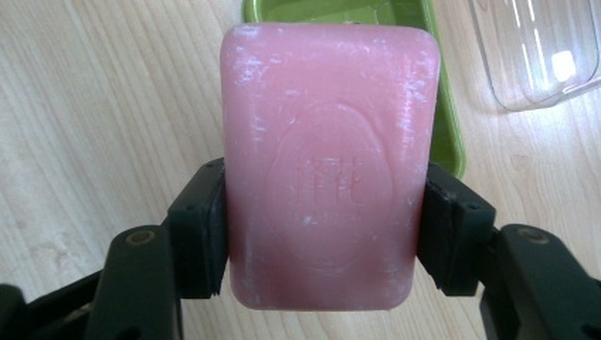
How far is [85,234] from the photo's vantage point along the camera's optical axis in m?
0.156

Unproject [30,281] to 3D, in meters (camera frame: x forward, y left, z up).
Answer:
(0.153, 0.134, -0.056)

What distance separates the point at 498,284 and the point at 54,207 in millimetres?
186

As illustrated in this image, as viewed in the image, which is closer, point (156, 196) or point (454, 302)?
point (156, 196)

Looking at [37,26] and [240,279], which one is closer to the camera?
[240,279]

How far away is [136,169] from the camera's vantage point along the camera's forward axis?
0.523ft

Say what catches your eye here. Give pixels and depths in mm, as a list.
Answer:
- pink soap bar (326,170): 68 mm

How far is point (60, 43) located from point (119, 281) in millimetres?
153

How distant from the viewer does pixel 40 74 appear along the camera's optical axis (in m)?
0.148

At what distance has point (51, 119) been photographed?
150mm

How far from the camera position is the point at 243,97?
0.212ft

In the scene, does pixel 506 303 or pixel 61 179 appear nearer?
pixel 506 303

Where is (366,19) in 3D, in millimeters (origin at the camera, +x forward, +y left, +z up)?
(170, -37, 84)

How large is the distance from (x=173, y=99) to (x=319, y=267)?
12.8cm

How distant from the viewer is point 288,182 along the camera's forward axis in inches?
2.72

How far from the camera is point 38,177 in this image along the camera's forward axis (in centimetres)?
15.0

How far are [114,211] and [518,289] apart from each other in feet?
0.558

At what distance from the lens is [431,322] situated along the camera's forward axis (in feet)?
0.655
